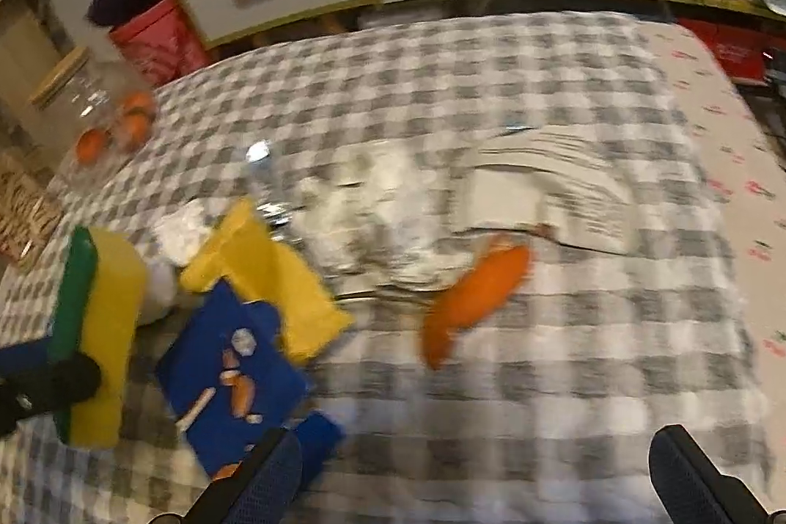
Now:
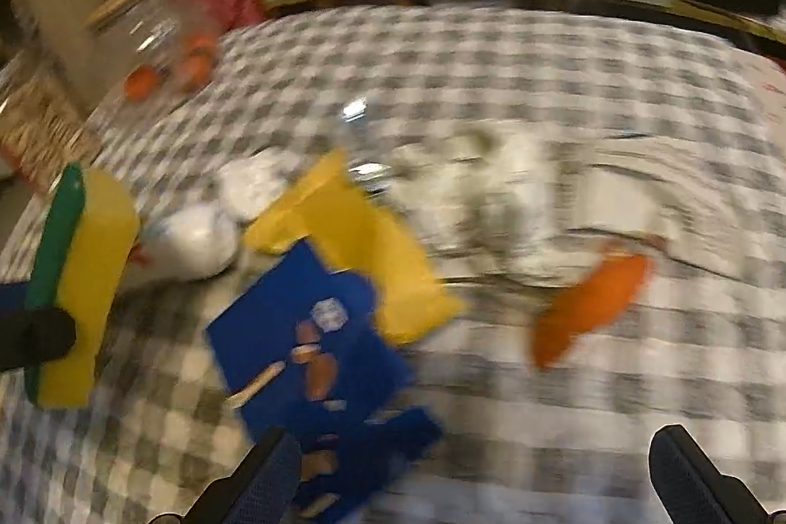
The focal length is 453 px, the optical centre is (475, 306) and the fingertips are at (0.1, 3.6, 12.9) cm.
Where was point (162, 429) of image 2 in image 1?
[132, 459]
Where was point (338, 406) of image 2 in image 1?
[256, 420]
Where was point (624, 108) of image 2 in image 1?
[518, 104]
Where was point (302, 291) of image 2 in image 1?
[224, 324]
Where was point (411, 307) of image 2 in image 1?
[308, 327]
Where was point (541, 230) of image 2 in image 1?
[422, 239]
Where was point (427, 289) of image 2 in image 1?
[322, 308]
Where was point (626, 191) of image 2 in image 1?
[510, 186]
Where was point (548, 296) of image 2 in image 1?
[433, 299]
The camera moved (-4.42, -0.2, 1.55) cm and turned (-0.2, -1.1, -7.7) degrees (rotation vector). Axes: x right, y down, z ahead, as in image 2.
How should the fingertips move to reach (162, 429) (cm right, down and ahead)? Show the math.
In image 1: (132, 459)
Lens distortion: too large to triangulate
Estimated depth ≈ 17.4 cm
Right of the camera ≈ -15.1 cm
Down from the camera ≈ 5.9 cm
From the fingertips = (right, down, depth) - fingertips = (-15.1, 5.9, 17.4) - (0.1, 3.6, 12.9) = (-15.2, 2.3, 4.5) cm
Between the fingers? no
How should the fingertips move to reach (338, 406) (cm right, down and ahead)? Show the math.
In image 1: (256, 420)
Lens distortion: too large to triangulate
Estimated depth ≈ 15.5 cm
Right of the camera ≈ -4.9 cm
Down from the camera ≈ 3.6 cm
From the fingertips = (right, down, depth) - fingertips = (-4.9, 3.6, 15.5) - (0.1, 3.6, 12.9) = (-5.0, 0.0, 2.6) cm
Between the fingers? no
